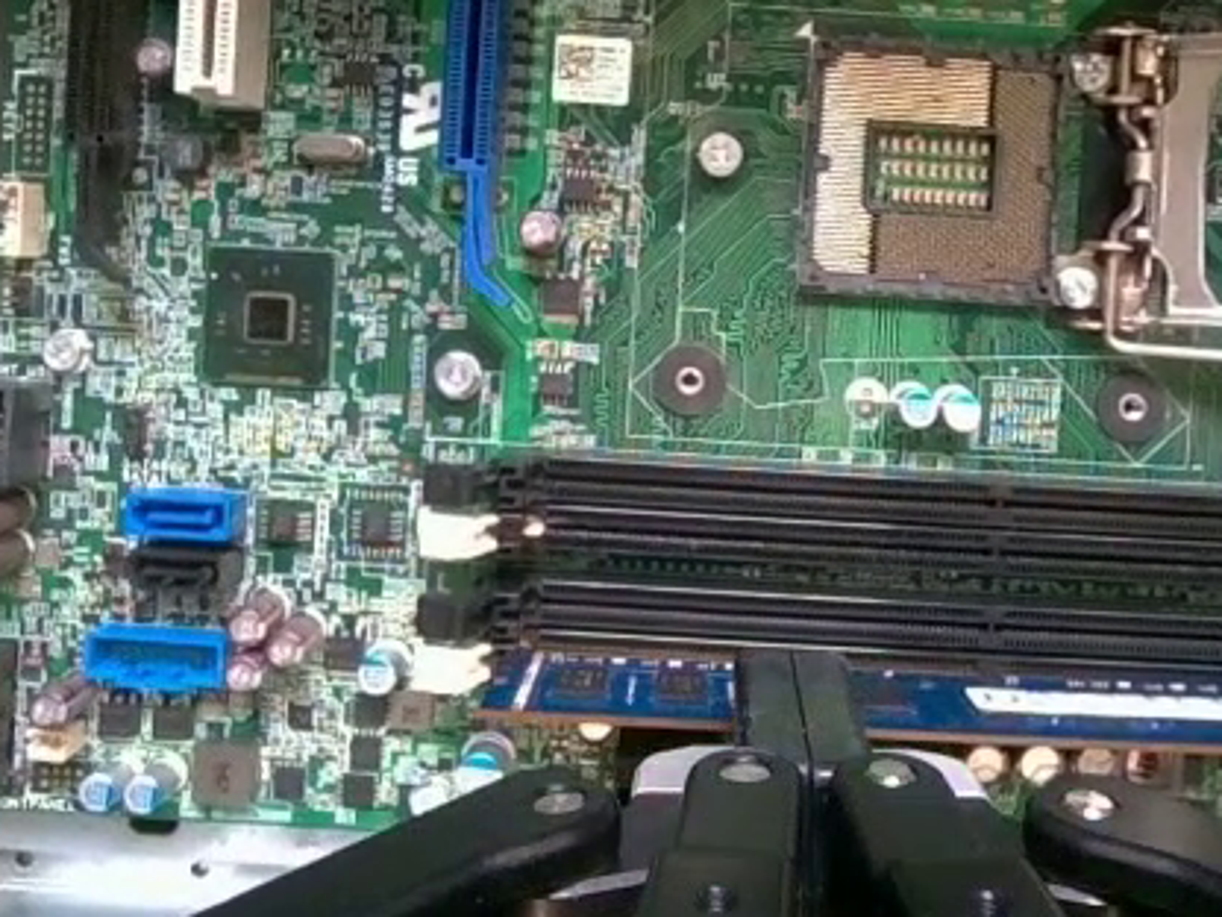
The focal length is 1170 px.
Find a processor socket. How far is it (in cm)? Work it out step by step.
Location: (941, 174)
Opposite edges: (808, 167), (1051, 182)
Size in the image = sqrt((1051 - 808)^2 + (182 - 167)^2) = 243 px
Actual size ≈ 4.1 cm
Distance from the camera = focal length * actual size / size in the image = 1170 * 4.1 / 243 = 19.7 cm
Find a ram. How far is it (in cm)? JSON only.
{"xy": [1091, 703], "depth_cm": 17.8}
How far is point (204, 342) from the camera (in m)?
0.196
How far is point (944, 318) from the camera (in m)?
0.197
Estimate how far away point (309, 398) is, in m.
0.197
